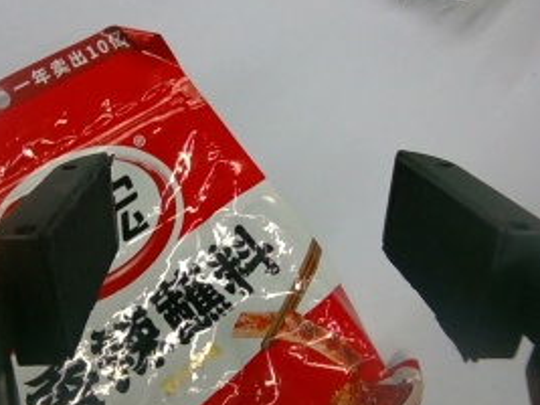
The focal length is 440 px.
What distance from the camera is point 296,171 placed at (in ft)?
0.703

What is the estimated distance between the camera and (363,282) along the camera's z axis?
20.3 centimetres

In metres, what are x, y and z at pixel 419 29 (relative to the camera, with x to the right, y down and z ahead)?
(0.087, -0.101, 0.266)

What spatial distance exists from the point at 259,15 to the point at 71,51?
4.17 inches

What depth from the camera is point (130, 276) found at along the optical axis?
175 millimetres

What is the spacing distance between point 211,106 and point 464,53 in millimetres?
156

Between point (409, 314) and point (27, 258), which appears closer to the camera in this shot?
point (27, 258)

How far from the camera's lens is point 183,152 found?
199 mm

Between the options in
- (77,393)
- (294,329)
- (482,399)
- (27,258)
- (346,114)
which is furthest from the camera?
(346,114)

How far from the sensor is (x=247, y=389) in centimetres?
16.0

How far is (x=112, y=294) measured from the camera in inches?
6.71

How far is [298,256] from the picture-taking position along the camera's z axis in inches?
7.50

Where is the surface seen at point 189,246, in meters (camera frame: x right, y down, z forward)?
(-0.035, 0.019, 0.185)

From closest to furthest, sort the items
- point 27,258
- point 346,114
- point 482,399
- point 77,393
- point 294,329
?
point 27,258, point 77,393, point 294,329, point 482,399, point 346,114

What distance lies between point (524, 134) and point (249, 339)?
0.194 metres

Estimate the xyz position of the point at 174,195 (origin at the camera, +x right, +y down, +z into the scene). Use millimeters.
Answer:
(-43, -3, 192)

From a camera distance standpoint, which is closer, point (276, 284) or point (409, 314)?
point (276, 284)

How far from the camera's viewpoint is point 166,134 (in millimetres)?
199

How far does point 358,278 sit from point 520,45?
187 mm

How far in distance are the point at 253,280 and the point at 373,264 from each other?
5.9cm

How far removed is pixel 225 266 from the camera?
184 mm

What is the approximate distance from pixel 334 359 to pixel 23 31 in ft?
0.690

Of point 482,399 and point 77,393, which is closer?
point 77,393
